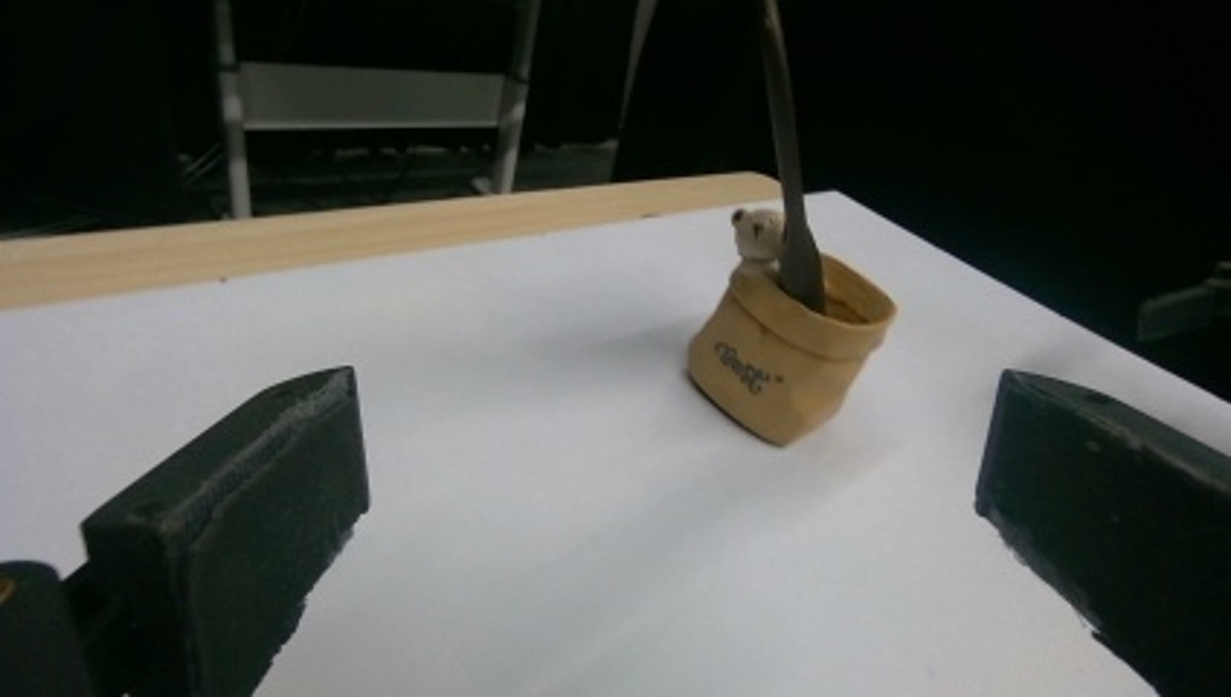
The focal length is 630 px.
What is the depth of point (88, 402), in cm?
24.0
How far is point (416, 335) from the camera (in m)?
0.318
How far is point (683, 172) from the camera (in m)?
1.756
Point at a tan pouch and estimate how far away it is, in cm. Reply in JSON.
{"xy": [776, 355], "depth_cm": 29.3}
